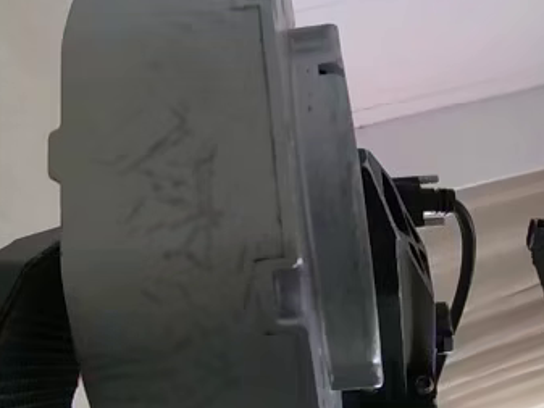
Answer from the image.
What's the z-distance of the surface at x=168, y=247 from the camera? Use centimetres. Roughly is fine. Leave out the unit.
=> 7
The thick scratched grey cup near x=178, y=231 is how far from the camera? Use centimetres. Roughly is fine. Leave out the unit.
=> 7
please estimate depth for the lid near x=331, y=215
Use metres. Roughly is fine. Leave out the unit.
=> 0.08
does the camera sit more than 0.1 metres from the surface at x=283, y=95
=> Nope.
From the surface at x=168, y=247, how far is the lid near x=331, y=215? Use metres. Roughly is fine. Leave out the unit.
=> 0.02
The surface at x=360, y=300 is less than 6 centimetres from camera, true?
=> Nope.
